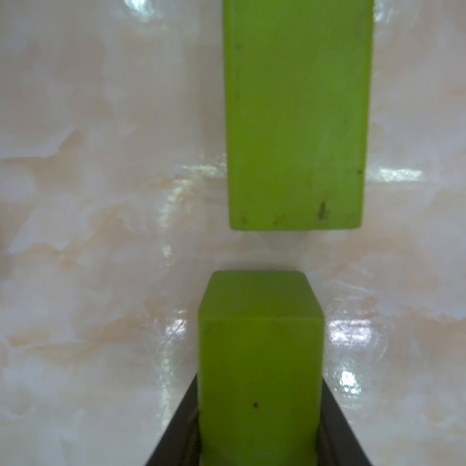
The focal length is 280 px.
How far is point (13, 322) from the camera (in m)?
0.101
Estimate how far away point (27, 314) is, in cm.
10.1
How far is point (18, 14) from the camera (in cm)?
8.1
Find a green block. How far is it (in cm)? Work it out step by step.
Location: (252, 393)
Opposite edges: (198, 376), (321, 376)
Size in pixels = 321 − 198 = 123 px
Physical size ≈ 2.9 cm
Depth = focal length × physical size / size in pixels = 280 × 2.9 / 123 = 6.6 cm
